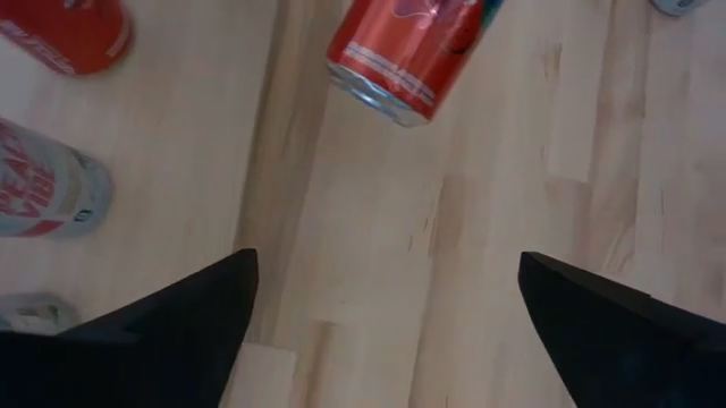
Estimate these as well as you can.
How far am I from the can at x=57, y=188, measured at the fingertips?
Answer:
Approximately 184 millimeters
